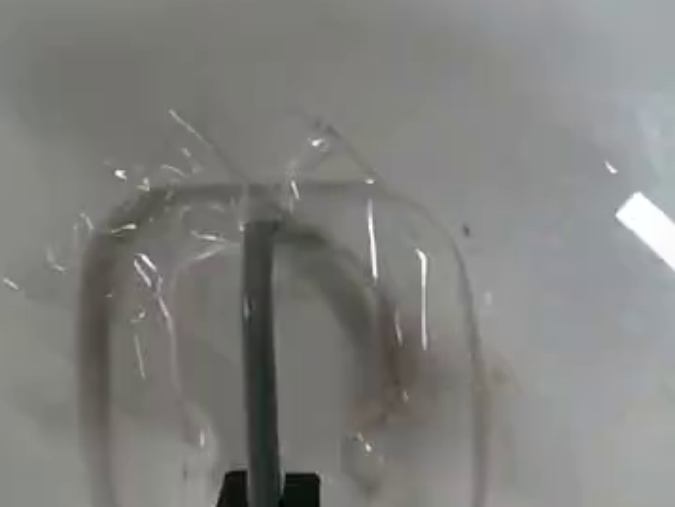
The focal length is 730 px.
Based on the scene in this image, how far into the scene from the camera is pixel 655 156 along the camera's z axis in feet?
0.543

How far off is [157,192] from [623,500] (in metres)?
0.135

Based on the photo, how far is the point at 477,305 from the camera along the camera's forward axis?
0.578 ft

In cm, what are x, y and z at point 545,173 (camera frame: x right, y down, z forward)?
(4.8, -1.9, 16.9)

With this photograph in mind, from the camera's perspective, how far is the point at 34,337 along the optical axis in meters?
0.183

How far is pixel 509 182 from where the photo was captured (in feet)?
0.559

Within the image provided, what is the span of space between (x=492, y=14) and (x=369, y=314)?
0.075 meters

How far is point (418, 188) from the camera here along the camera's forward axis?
0.566 feet

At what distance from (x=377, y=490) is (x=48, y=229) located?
0.105 m

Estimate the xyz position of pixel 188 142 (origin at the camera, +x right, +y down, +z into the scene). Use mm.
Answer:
(-36, -26, 173)

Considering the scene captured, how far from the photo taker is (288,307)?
178 mm

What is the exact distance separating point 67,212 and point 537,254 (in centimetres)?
11.4

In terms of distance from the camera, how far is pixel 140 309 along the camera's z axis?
18.2cm

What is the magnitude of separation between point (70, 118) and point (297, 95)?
5.5 cm

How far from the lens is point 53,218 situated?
178 mm

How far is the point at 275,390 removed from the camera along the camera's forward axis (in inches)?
7.05

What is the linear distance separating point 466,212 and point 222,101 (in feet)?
0.206

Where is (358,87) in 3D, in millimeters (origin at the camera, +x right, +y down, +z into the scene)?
(5, -38, 169)
